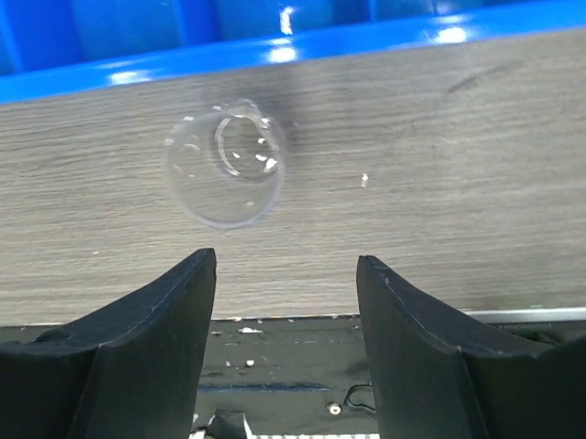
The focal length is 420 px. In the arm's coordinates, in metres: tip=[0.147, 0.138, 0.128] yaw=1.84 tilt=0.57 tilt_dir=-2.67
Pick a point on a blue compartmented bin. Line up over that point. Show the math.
Blue compartmented bin: at (41, 28)
Spot straight below the gripper: (313, 187)
Gap right in the image: about -0.136 m
Gap up in the image: about 0.088 m
Image right, in the arm's axes = (cos(yaw), sin(yaw)) = (cos(1.84), sin(1.84)) = (-0.266, 0.964)
Image up, in the arm's axes = (-sin(yaw), cos(yaw)) = (-0.964, -0.266)
Move = gap right * image right + gap up * image up = -0.136 * (-0.266, 0.964) + 0.088 * (-0.964, -0.266) = (-0.049, -0.155) m
Goal = tip + move = (0.147, 0.138) + (-0.049, -0.155) = (0.098, -0.017) m
Distance to move = sqrt((-0.049)^2 + (-0.155)^2) = 0.163 m
Lined up to begin with (within 0.02 m)? 0.163 >= 0.02, so no
